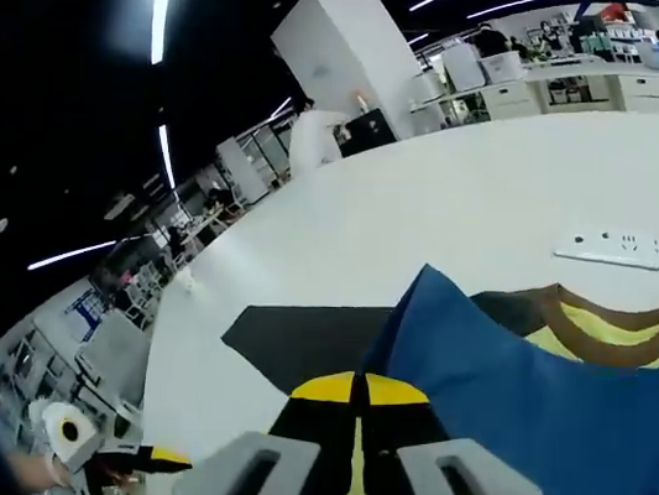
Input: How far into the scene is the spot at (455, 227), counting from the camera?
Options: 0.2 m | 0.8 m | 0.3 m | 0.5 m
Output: 0.3 m
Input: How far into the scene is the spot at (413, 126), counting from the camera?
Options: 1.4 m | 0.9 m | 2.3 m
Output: 2.3 m
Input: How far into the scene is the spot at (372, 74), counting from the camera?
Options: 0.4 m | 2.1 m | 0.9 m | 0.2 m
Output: 2.1 m
